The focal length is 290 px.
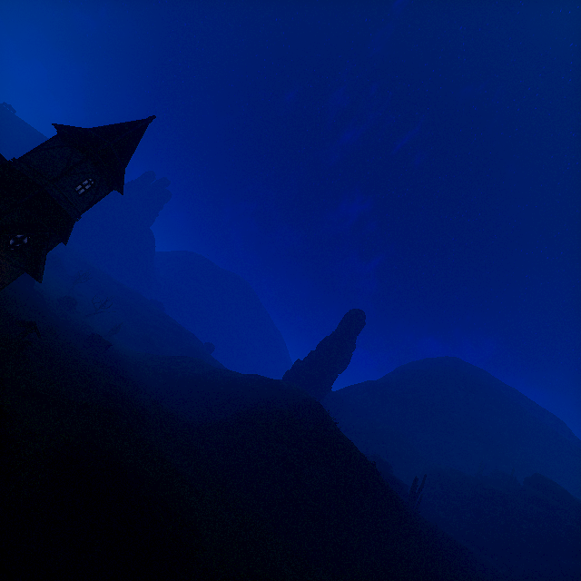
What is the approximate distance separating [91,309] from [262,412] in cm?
5615

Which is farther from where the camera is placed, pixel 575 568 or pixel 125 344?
pixel 125 344

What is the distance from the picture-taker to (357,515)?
27.5 metres

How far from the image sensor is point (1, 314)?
84.3 ft

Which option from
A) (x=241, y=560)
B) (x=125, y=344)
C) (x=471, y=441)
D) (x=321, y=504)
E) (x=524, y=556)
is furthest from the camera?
(x=471, y=441)

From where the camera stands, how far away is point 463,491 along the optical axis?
4975 cm

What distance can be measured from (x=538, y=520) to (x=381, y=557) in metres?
34.0

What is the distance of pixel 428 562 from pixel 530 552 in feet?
70.7

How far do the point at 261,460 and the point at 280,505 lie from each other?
532cm

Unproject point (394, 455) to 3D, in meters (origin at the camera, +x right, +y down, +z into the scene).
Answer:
(23.35, 37.01, 65.25)

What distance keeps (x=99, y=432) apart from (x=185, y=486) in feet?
23.0

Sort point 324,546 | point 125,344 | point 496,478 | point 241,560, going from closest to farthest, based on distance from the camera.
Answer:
point 241,560 → point 324,546 → point 496,478 → point 125,344

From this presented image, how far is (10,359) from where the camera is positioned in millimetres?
19656

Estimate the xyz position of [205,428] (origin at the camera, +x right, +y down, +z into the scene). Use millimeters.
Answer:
(-10263, 16739, 35125)

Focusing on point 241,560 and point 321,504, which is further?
point 321,504

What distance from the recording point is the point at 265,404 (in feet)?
149

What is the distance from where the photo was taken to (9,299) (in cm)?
3191

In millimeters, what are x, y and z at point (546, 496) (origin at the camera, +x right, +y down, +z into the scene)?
(40905, 32913, 46500)

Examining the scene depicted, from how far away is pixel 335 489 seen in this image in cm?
2855

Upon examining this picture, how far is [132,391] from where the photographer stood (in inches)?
1407

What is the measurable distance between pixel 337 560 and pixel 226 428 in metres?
17.7

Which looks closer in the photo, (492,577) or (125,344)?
(492,577)

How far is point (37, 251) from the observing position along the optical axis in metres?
19.5
